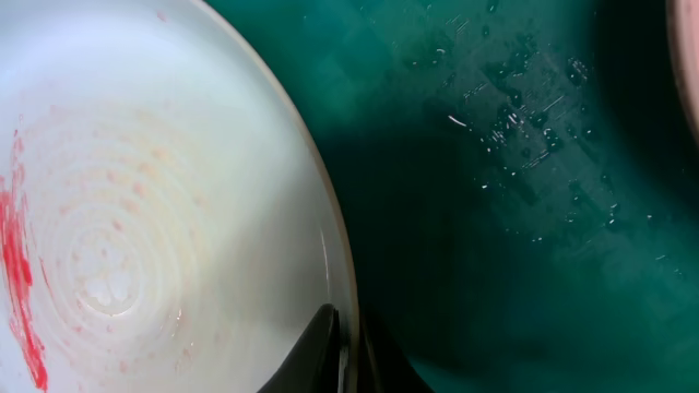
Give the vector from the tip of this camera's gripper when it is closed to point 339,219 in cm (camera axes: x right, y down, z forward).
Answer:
(-0.2, -2.8, 0.7)

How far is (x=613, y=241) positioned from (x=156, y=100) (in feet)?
0.44

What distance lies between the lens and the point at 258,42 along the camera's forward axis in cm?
10.3

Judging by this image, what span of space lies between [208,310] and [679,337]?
13.0 centimetres

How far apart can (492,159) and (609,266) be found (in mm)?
38

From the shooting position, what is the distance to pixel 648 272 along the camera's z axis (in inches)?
3.31

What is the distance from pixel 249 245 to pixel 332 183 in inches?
1.34

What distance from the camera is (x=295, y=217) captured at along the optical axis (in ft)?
0.35

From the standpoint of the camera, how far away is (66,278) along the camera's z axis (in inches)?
5.14

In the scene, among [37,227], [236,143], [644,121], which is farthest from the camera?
[37,227]

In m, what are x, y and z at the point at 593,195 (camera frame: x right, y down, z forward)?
(0.060, 0.000, 0.086)

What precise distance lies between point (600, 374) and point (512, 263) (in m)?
0.04

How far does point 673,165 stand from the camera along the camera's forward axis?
81 mm

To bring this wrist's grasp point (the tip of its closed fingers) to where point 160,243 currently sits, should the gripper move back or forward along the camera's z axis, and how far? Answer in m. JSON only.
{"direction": "forward", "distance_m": 0.025}

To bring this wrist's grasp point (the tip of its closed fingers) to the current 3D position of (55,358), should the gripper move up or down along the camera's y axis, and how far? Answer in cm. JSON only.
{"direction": "down", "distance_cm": 2.8}

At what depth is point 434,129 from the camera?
93 millimetres

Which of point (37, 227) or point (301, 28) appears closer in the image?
point (301, 28)

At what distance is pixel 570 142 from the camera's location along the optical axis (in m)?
0.09

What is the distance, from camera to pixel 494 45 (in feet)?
0.29

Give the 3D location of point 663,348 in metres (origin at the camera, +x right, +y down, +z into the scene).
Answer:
(0.076, 0.037, 0.085)

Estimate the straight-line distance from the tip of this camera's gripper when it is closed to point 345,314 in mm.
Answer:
5

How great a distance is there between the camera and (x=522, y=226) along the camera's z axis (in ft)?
0.30

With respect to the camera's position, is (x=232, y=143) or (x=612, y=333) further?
(x=232, y=143)

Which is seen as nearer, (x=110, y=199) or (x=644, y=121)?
(x=644, y=121)

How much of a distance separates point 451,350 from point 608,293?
1.65 inches

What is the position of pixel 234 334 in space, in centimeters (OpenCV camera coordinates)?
(-3.7, 4.6, 11.6)

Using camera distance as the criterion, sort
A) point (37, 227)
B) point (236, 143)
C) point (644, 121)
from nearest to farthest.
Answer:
point (644, 121) < point (236, 143) < point (37, 227)
